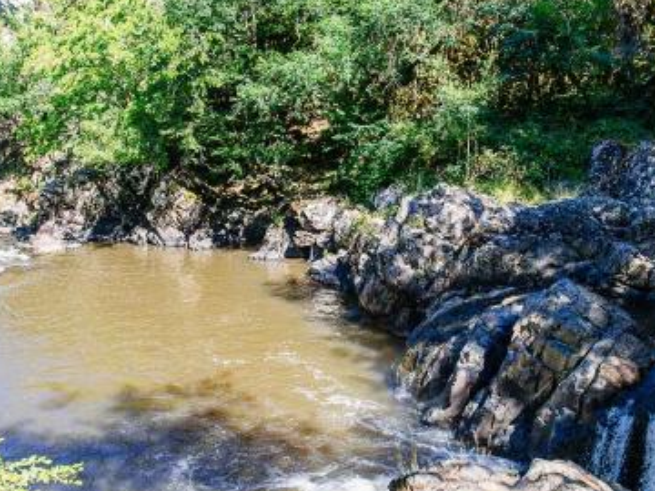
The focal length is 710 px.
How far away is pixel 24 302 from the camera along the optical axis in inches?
819

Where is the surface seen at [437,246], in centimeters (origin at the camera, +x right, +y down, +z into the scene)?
(269, 3, 1750)

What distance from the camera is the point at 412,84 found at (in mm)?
24705

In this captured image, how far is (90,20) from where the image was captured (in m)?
28.3

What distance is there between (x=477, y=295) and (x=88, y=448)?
8822mm

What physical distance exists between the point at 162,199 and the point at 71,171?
4630mm

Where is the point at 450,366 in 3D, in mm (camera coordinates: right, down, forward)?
(2420, 2397, 14071)

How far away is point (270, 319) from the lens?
19.3m

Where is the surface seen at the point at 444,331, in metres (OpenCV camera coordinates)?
(2.47, 1.83, 15.03)

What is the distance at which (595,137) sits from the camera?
70.4 feet

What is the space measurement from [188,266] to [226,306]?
16.4 ft

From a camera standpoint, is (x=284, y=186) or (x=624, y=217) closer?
(x=624, y=217)

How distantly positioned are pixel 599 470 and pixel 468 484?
14.2ft

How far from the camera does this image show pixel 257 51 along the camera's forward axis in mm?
26755

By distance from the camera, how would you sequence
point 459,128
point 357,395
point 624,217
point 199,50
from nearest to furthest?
point 357,395
point 624,217
point 459,128
point 199,50

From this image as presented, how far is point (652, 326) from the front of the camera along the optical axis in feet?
48.3

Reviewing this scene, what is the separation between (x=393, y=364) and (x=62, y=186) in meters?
19.3

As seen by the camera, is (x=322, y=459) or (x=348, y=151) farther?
(x=348, y=151)

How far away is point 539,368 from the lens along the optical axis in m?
12.1

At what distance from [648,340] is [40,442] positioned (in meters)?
10.8

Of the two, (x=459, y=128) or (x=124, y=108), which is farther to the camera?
(x=124, y=108)

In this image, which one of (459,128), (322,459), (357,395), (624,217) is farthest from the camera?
(459,128)

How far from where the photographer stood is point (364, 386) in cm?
1507
